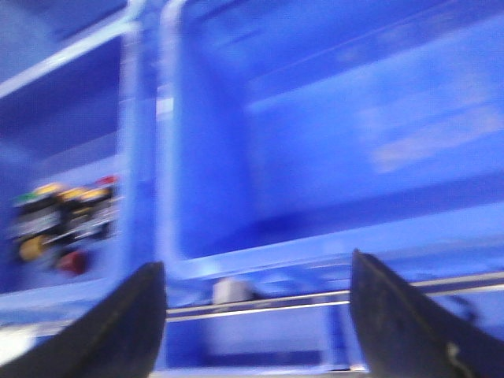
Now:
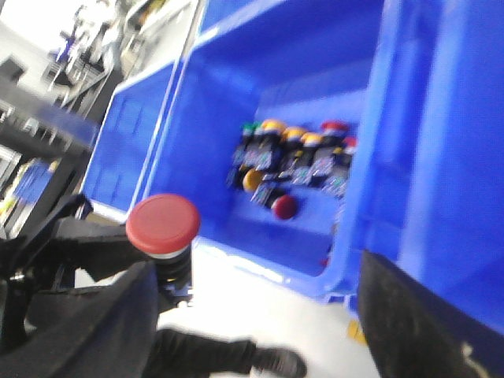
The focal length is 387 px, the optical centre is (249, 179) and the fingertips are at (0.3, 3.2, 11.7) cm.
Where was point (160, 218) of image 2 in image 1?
out of view
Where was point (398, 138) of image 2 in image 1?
[148, 164]
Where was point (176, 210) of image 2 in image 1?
out of view
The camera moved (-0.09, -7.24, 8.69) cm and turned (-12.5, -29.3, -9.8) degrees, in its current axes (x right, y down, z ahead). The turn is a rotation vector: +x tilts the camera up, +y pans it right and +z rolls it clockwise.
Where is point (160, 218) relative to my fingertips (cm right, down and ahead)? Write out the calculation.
Same point in image 1: out of view, so can't triangulate
Depth by eye ≈ 21.2 cm
Right of the camera = (x − centre x) × depth / focal length = (160 − 249) × 21.2 / 387 = -4.9 cm
Down from the camera = (y − centre y) × depth / focal length = (218 − 179) × 21.2 / 387 = 2.1 cm
From the fingertips = (right, down, depth) − fingertips = (-4.9, 2.1, 21.2) − (0.3, 3.2, 11.7) = (-5.2, -1.1, 9.5) cm
Would closing now pinch that exact spot? no
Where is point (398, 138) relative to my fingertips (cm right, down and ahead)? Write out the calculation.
Same point in image 1: (148, 164)
Lens distortion: small
With the camera's turn undone = (148, 164) rotated by (12.5, 29.3, 9.8) degrees = (362, 75)
Parallax in y = 75 − 138 = -63 px
Pixels from centre = 75 − 179 = -104 px
Depth = (focal length × move down − pixels from centre × move ahead) / parallax = (387 × (-7.24) − (-104) × 8.69) / (-63) = (-2801.88 − (-903.76)) / (-63) = -1898.12 / (-63) = 30.1 cm
Right of the camera = (x − centre x) × depth / focal length = (398 − 249) × 30.1 / 387 = 11.6 cm
Down from the camera = (y − centre y) × depth / focal length = (138 − 179) × 30.1 / 387 = -3.2 cm
From the fingertips = (right, down, depth) − fingertips = (11.6, -3.2, 30.1) − (0.3, 3.2, 11.7) = (11.3, -6.4, 18.4) cm
Would closing now pinch that exact spot? no
